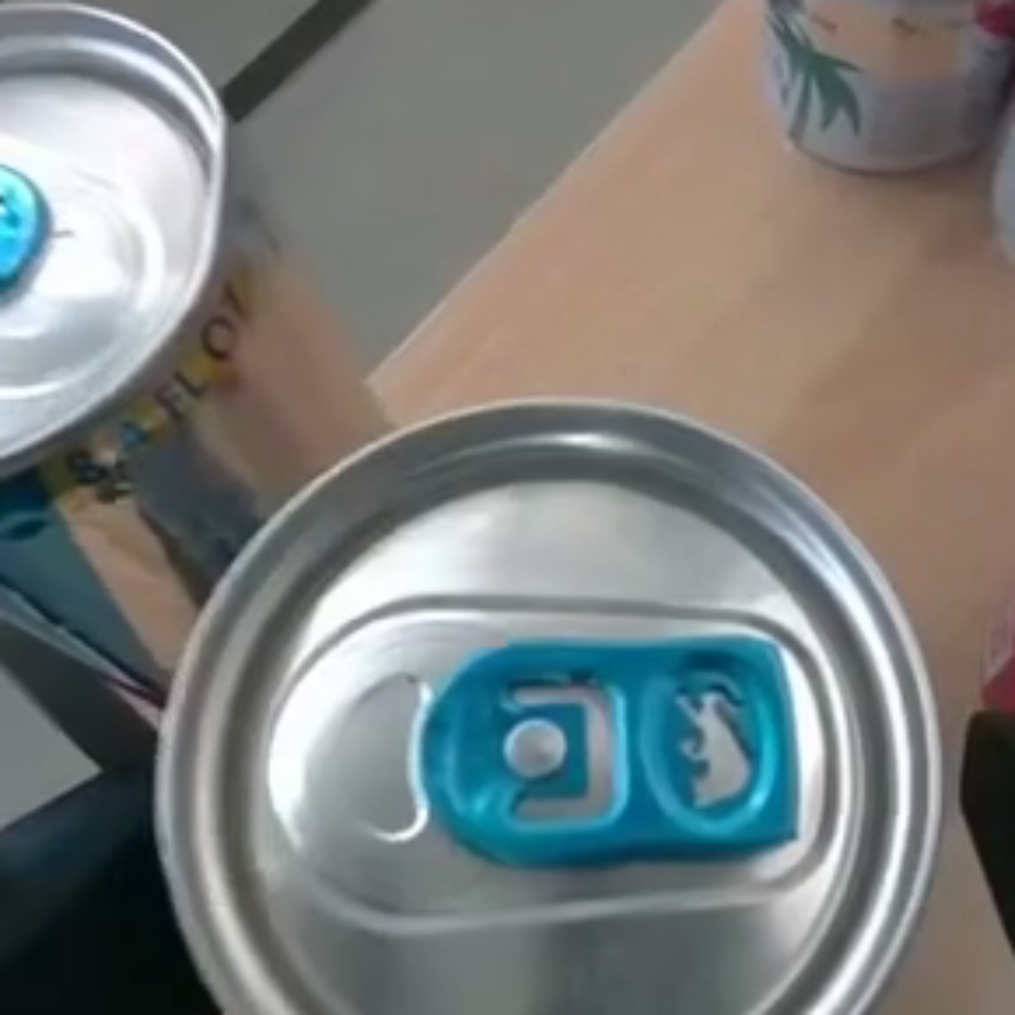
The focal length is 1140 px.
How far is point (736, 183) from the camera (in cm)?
25.1
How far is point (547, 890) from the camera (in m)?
0.077
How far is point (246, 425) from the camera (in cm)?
10.8
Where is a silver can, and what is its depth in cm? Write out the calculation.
Location: (551, 764)
Endpoints: (162, 789), (943, 789)
Apparent size = 943 − 162 = 781 px
Physical size ≈ 5.4 cm
Depth = focal length × physical size / apparent size = 1140 × 5.4 / 781 = 7.9 cm
